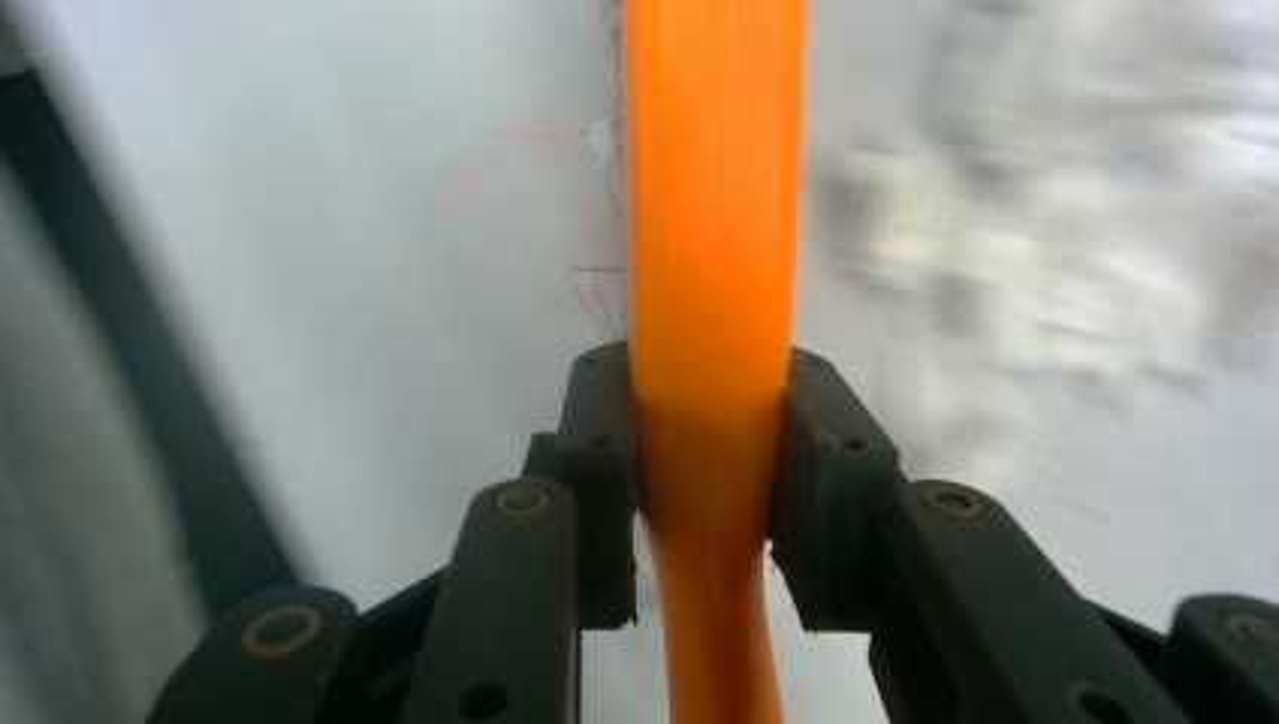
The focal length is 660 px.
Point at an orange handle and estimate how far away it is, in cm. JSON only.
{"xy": [713, 49], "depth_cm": 7.6}
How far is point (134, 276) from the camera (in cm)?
17.9
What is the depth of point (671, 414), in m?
0.088
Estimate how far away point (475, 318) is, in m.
0.163
